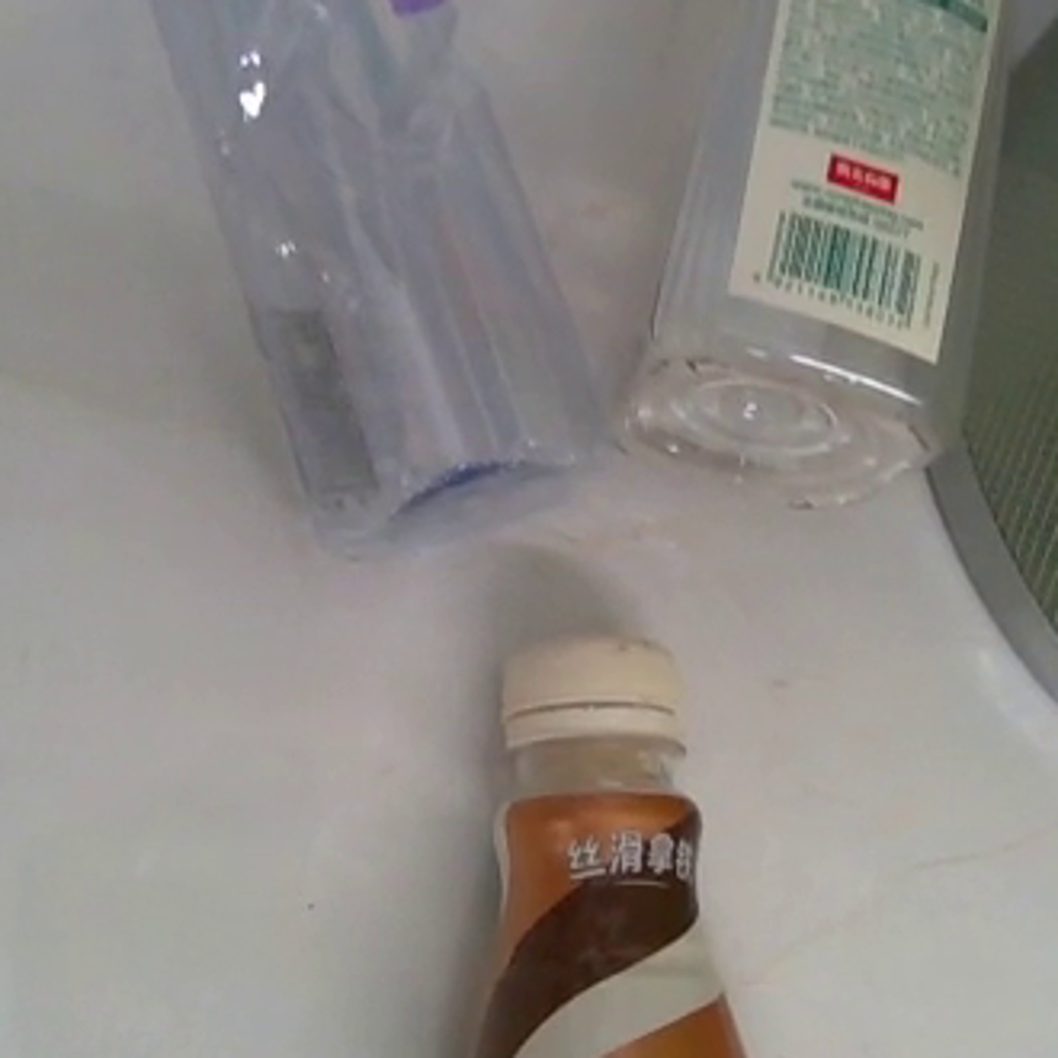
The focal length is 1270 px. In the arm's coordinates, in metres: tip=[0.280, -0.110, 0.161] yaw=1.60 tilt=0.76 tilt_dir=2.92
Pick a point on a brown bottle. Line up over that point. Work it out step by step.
Brown bottle: pixel (617, 982)
Spot straight below the gripper: (324, 875)
Gap right in the picture: about 0.043 m
Gap up in the picture: about -0.015 m
Picture right, in the arm's axes = (cos(yaw), sin(yaw)) = (cos(1.60), sin(1.60)) = (-0.029, 1.000)
Picture up, in the arm's axes = (-sin(yaw), cos(yaw)) = (-1.000, -0.029)
Move = gap right * picture right + gap up * picture up = 0.043 * (-0.029, 1.000) + (-0.015) * (-1.000, -0.029) = (0.014, 0.043) m
Target = tip + move = (0.280, -0.110) + (0.014, 0.043) = (0.294, -0.067) m
Distance to move = sqrt(0.014^2 + 0.043^2) = 0.045 m
Lined up to begin with (within 0.02 m)? 0.045 >= 0.02, so no
